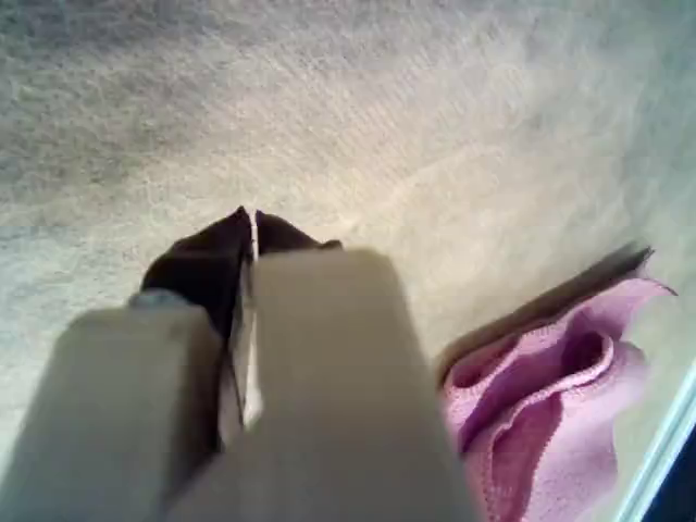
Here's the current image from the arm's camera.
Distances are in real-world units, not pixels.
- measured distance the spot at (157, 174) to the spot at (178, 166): 4 millimeters.
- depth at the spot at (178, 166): 85 millimeters.
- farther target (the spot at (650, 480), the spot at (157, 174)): The spot at (650, 480).
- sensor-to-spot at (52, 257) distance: 80 millimeters.
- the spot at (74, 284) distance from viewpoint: 84 millimeters.
